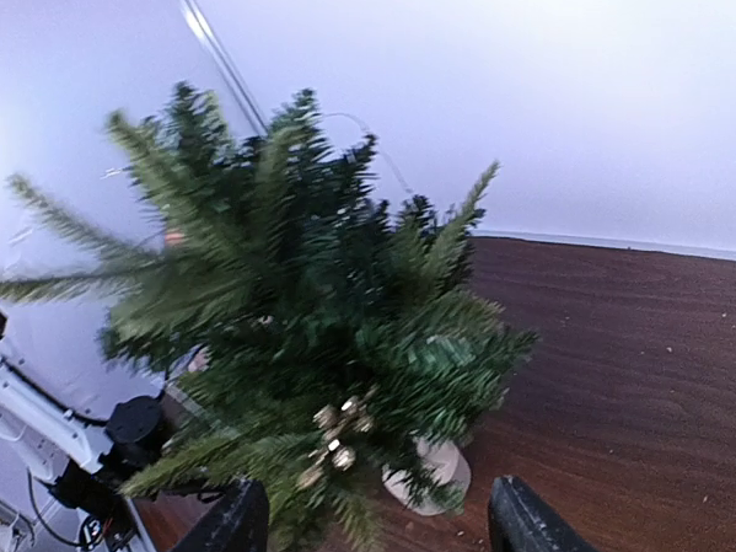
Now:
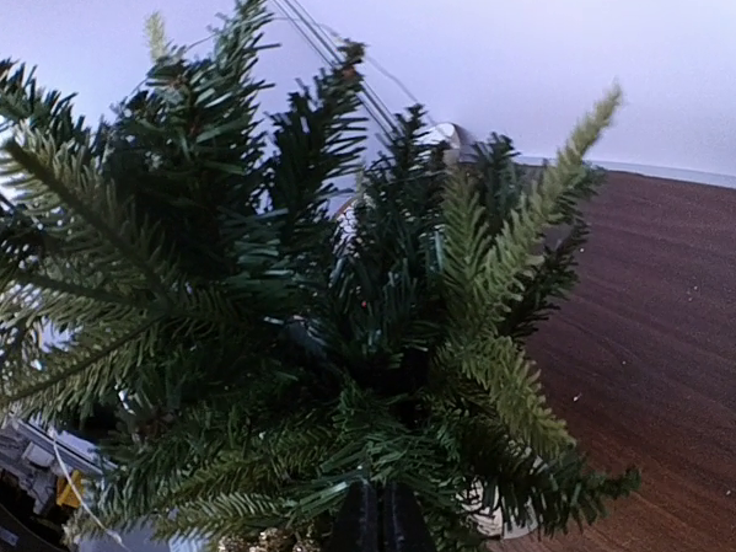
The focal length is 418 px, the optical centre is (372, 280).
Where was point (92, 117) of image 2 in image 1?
[41, 149]
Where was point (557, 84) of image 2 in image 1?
[456, 167]
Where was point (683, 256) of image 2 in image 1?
[556, 296]
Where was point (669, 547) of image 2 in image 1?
[573, 495]
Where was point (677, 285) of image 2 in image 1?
[552, 317]
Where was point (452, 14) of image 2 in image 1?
[377, 103]
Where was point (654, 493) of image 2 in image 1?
[553, 460]
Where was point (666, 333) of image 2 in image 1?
[546, 351]
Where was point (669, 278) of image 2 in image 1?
[545, 312]
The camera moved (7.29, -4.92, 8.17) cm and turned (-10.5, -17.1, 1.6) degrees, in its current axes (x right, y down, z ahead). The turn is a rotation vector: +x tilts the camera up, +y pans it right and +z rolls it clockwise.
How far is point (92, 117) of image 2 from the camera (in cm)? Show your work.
In image 1: (41, 149)
Lens distortion: too large to triangulate
Depth ≈ 59.9 cm
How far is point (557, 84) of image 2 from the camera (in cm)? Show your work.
In image 1: (456, 167)
Lens distortion: too large to triangulate
Depth ≈ 46.3 cm
